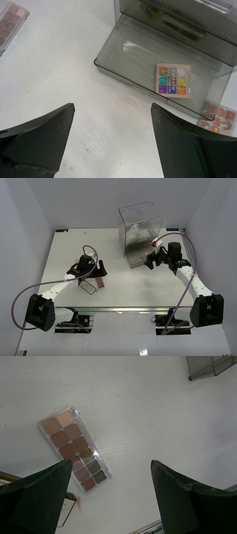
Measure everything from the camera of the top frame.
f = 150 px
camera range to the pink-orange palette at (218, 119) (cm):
29.9
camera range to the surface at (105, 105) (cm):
31.1
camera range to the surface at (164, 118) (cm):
11.0
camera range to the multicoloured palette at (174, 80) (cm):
30.4
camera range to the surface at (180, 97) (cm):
29.7
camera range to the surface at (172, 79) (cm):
30.4
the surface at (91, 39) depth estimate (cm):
33.8
